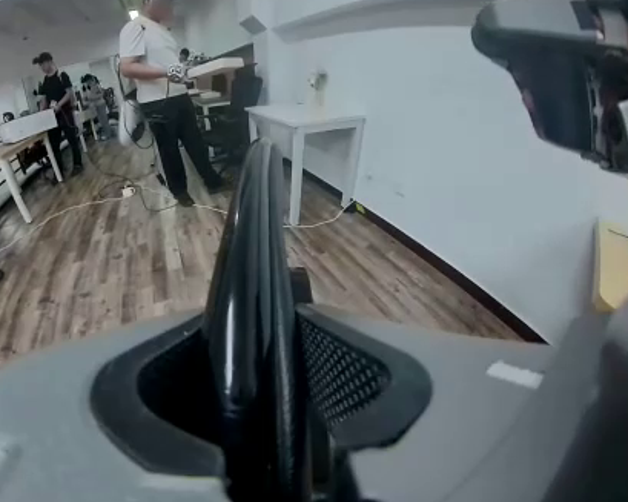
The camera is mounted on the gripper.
Which is farther away in this picture, pixel column 89, row 244 or pixel column 209, row 2? Answer in JSON. -> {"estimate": "pixel column 209, row 2"}
Depth of pixel column 435, row 321 from the viewer in meters? Answer in JSON. -> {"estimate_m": 1.24}
Which sits in front relative to the camera, pixel column 426, row 244 or pixel column 197, row 284? Answer in JSON. -> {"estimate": "pixel column 197, row 284"}
How far is pixel column 321, row 103 from where the picture was taken in meters? Answer in JSON. -> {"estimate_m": 1.73}
